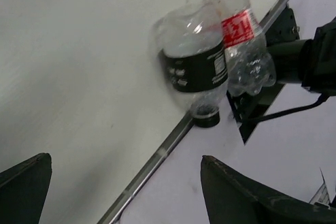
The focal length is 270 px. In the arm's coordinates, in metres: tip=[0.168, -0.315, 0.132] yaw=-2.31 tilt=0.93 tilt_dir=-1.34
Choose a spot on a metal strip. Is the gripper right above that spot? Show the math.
Metal strip: at (126, 199)
Spot straight below the gripper: (51, 132)
Offset right in the picture ~ 0.082 m
Offset up in the picture ~ -0.086 m
Picture right, in the arm's axes = (cos(yaw), sin(yaw)) = (cos(-2.31), sin(-2.31)) = (-0.674, -0.739)
Picture up, in the arm's axes = (-sin(yaw), cos(yaw)) = (0.739, -0.674)
Move = offset right * picture right + offset up * picture up = 0.082 * (-0.674, -0.739) + (-0.086) * (0.739, -0.674) = (-0.119, -0.003) m
Goal = tip + move = (0.168, -0.315) + (-0.119, -0.003) = (0.049, -0.318) m
Length of the move = sqrt((-0.119)**2 + (-0.003)**2) = 0.119 m
Lined up (within 0.02 m)? 0.119 >= 0.02, so no
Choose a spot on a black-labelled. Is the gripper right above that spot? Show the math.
Black-labelled: at (194, 63)
Spot straight below the gripper: (51, 132)
Offset right in the picture ~ 0.123 m
Offset up in the picture ~ 0.064 m
Picture right, in the arm's axes = (cos(yaw), sin(yaw)) = (cos(-2.31), sin(-2.31)) = (-0.674, -0.739)
Picture up, in the arm's axes = (-sin(yaw), cos(yaw)) = (0.739, -0.674)
Move = offset right * picture right + offset up * picture up = 0.123 * (-0.674, -0.739) + 0.064 * (0.739, -0.674) = (-0.036, -0.134) m
Goal = tip + move = (0.168, -0.315) + (-0.036, -0.134) = (0.132, -0.449) m
Length of the move = sqrt((-0.036)**2 + (-0.134)**2) = 0.139 m
Lined up (within 0.02 m)? 0.139 >= 0.02, so no
